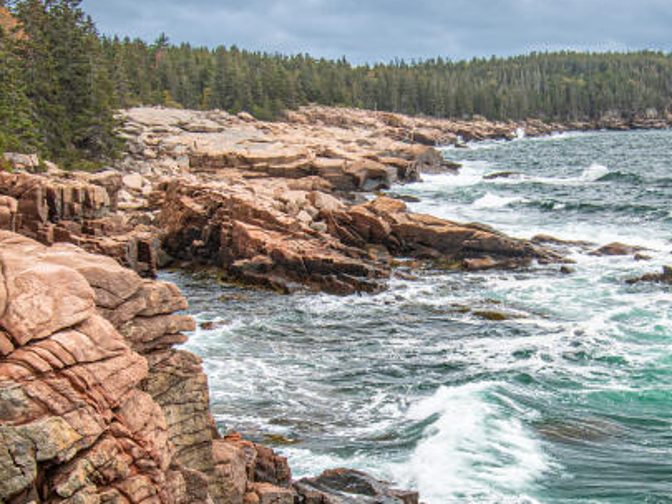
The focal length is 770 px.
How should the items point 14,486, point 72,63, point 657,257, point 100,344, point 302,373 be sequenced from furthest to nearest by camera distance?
point 72,63 → point 657,257 → point 302,373 → point 100,344 → point 14,486

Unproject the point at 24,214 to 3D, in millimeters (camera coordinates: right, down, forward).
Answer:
(-12878, -1386, 34493)

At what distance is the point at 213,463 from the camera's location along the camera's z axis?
14.1 meters

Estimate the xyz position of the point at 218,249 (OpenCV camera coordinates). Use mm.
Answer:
(-6252, 18, 43381)

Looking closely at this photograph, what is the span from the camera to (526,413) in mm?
21932

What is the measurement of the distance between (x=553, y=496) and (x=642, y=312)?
57.1 feet

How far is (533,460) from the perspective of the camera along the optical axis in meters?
19.1

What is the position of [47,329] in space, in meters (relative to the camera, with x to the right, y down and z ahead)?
(-4.08, 1.16, 11.57)

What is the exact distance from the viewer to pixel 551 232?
52.9 m

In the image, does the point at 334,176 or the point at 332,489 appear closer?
the point at 332,489

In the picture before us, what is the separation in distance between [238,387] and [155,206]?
30.2 meters

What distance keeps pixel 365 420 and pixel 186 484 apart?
9.56 metres

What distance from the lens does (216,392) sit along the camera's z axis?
79.8 ft

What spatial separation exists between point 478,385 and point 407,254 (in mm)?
21816

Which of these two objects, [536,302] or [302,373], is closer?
[302,373]

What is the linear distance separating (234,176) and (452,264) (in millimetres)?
28564

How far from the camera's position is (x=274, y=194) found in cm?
5243

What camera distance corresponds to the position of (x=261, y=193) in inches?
2054

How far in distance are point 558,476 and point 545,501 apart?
140 centimetres

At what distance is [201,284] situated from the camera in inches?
1592

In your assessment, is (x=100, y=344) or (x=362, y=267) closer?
(x=100, y=344)

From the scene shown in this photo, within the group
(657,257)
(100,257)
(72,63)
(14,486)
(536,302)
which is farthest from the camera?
(72,63)

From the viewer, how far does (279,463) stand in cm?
1585
